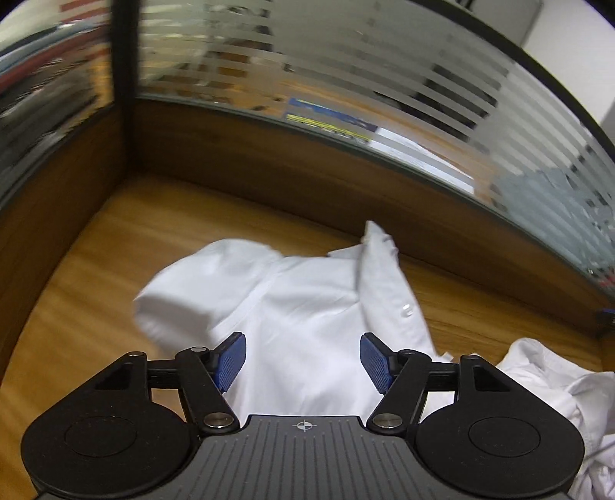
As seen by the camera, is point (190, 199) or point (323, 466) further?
point (190, 199)

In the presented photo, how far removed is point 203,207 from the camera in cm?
43.4

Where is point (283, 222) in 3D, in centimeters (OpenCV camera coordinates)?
(-4.0, -6.5, 45.7)

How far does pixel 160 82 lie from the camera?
1.052 ft

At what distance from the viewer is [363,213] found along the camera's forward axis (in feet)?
1.43

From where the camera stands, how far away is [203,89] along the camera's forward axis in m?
0.33

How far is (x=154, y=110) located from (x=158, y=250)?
0.22m

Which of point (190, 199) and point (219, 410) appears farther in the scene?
point (190, 199)

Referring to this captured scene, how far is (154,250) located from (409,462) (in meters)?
0.41

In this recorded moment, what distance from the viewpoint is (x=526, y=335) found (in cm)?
47.2

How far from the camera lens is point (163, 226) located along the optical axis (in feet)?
1.30

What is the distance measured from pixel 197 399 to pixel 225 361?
4.1cm

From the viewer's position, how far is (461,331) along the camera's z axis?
1.423 feet

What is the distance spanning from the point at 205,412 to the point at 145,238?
1.265ft

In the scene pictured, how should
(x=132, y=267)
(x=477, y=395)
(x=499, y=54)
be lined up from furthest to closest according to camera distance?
(x=132, y=267), (x=499, y=54), (x=477, y=395)

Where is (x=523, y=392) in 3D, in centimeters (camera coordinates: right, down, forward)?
(6.9, 4.2, 6.5)

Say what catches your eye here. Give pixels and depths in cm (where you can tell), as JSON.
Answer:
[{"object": "white button shirt", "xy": [307, 307]}, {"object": "wooden desk", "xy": [115, 246], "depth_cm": 35.6}]

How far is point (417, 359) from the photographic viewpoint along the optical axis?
0.334 feet
